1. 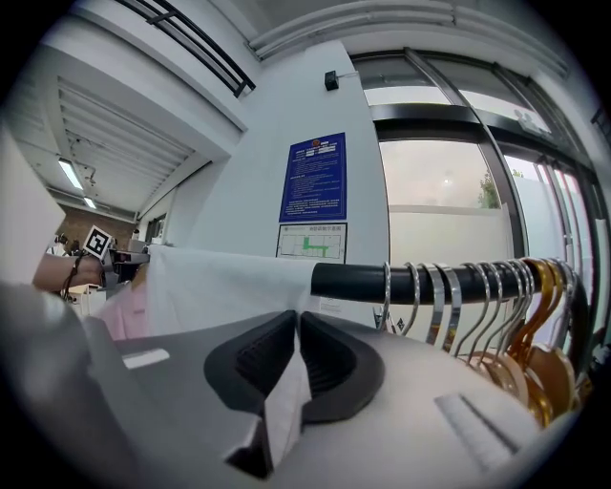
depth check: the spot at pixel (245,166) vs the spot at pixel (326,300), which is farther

spot at pixel (245,166)

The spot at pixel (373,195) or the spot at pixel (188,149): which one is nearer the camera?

spot at pixel (373,195)

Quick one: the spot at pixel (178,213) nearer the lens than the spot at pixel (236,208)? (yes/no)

No

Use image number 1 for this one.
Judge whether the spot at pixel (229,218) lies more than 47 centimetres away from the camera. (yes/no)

Yes

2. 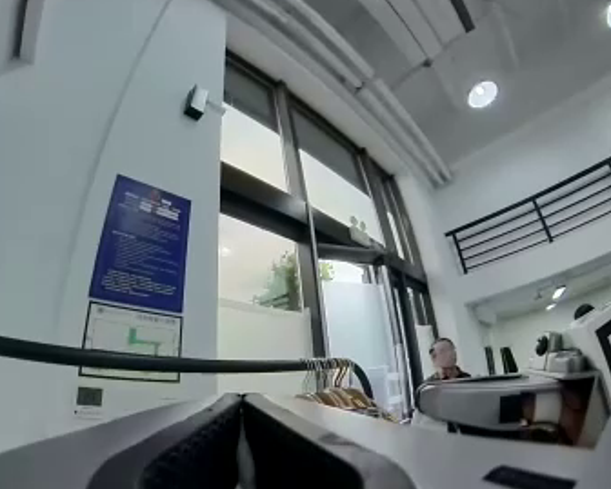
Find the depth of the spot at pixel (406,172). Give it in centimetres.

506.6

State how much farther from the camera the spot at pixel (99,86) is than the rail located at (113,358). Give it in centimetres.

57.8

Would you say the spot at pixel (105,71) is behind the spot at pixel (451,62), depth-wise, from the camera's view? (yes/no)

No

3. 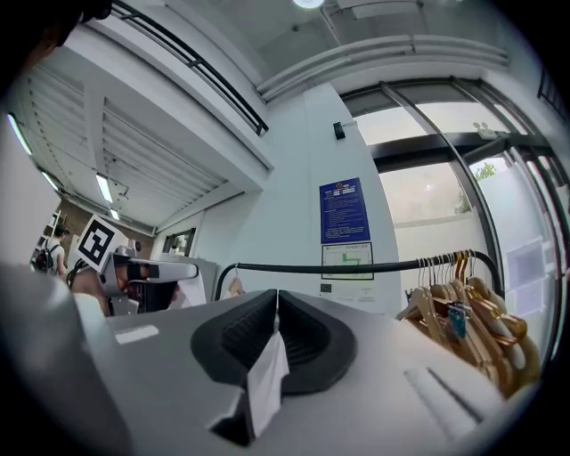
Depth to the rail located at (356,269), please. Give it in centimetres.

34.4

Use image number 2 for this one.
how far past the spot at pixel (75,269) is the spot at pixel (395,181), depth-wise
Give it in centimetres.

452.7

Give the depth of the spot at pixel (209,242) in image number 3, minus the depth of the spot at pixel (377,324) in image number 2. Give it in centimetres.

-101.0

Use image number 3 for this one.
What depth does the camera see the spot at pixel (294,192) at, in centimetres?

112.9

